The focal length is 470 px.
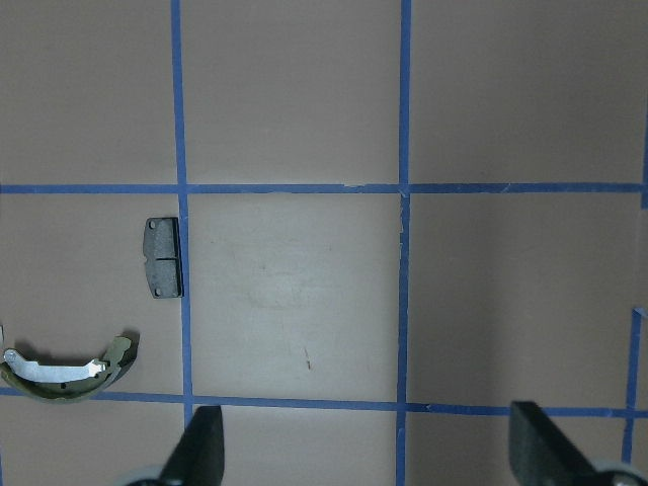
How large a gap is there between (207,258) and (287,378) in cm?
16.0

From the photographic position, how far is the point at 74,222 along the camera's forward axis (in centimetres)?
52.4

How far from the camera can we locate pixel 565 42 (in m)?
0.464

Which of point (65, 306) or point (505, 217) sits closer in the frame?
point (505, 217)

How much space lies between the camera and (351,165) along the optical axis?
0.494 meters

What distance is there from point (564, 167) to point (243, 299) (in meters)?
0.363

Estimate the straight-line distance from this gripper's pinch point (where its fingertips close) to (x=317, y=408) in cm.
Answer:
38.5

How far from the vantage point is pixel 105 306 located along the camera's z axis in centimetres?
53.2

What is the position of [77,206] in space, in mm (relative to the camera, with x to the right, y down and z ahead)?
(-277, -43, 522)

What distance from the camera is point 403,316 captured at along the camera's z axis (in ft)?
1.659

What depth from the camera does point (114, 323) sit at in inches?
20.98

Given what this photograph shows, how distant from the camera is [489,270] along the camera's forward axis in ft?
1.619

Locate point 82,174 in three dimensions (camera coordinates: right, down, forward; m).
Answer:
(-0.269, -0.078, 0.518)

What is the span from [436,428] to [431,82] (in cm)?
36.9

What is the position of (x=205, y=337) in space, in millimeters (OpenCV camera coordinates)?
(-136, 104, 526)

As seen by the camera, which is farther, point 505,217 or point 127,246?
point 127,246

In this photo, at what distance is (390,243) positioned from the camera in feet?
1.636

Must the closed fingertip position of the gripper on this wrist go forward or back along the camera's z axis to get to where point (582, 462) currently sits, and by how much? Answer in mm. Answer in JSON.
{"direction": "back", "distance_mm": 49}

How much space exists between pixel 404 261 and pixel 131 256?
0.302 meters

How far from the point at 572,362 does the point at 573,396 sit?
3.7 cm

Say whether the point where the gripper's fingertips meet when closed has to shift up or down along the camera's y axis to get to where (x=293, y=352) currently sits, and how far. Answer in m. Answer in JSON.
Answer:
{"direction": "down", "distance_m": 0.062}

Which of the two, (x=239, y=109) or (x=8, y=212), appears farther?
(x=8, y=212)

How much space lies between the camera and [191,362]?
1.741 feet

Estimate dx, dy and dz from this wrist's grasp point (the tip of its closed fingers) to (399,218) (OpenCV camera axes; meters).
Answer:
(0.064, -0.086, 0.335)

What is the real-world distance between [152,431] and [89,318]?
5.89 inches
